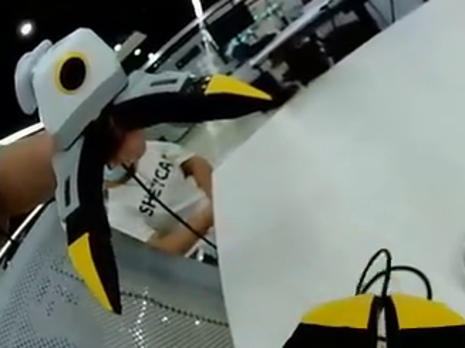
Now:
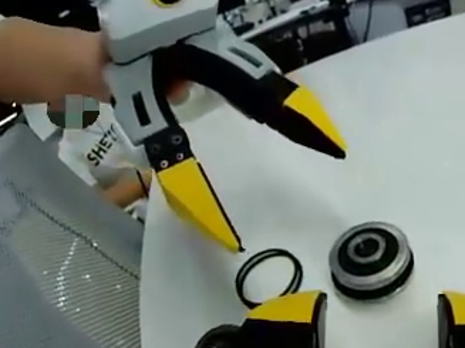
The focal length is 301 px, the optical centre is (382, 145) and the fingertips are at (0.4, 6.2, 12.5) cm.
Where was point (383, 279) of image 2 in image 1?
out of view
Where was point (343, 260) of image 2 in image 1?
out of view
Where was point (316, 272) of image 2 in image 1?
[441, 278]
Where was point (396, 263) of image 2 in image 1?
out of view
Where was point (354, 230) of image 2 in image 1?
out of view
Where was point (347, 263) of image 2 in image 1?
out of view
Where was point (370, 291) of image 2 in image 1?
out of view
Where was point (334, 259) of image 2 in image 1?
out of view
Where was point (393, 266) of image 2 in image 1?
out of view
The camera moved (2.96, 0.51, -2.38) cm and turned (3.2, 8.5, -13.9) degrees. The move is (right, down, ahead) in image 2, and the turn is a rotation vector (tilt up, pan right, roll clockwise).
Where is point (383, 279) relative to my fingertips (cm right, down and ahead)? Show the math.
In image 1: out of view, so can't triangulate
Depth ≈ 12.9 cm
Right of the camera ≈ 0.1 cm
Down from the camera ≈ 6.2 cm
Offset = (right, down, depth) - fingertips = (0.1, 6.2, 12.9) - (0.4, 6.2, 12.5) = (-0.3, 0.0, 0.4) cm
Between the fingers? yes
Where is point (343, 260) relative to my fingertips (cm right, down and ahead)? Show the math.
In image 1: out of view, so can't triangulate
Depth ≈ 14.1 cm
Right of the camera ≈ -1.9 cm
Down from the camera ≈ 5.7 cm
Offset = (right, down, depth) - fingertips = (-1.9, 5.7, 14.1) - (0.4, 6.2, 12.5) = (-2.3, -0.5, 1.6) cm
Between the fingers? no
